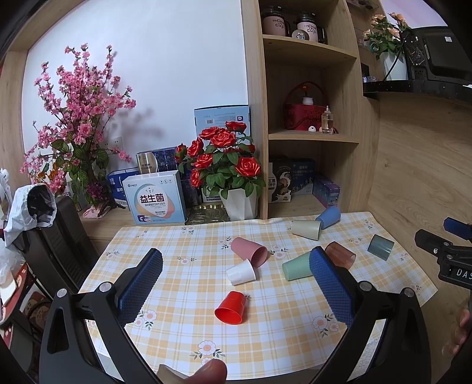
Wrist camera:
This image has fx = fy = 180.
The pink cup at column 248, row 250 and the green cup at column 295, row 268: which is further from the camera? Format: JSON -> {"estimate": "pink cup"}
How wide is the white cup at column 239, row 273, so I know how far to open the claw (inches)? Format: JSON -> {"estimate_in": 2.7}
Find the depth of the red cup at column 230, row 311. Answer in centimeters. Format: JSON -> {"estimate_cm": 37.0}
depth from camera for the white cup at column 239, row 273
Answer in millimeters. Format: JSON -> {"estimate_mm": 448}
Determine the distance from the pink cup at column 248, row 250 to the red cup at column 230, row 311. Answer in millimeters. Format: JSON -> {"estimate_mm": 192}
